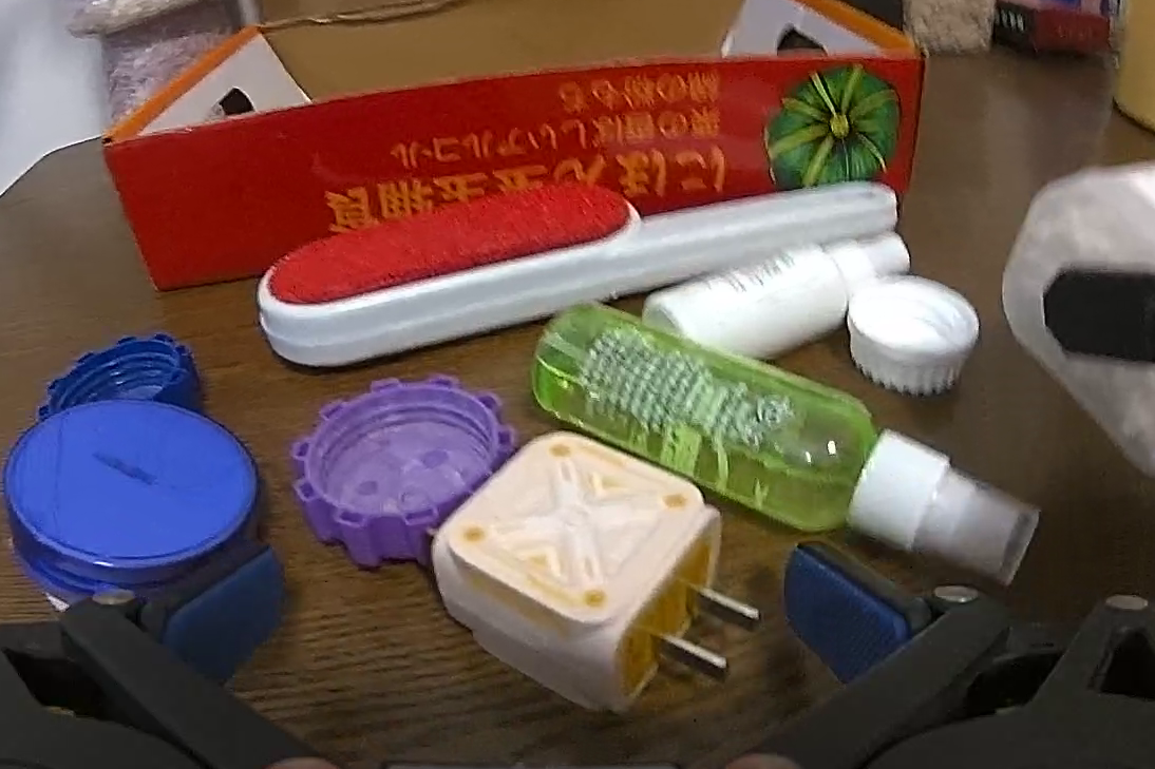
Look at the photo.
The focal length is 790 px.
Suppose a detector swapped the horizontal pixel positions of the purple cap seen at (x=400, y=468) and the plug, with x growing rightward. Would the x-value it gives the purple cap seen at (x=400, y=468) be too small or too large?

too large

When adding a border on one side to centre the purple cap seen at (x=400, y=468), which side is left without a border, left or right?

right

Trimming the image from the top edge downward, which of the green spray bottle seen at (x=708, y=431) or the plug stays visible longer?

the plug

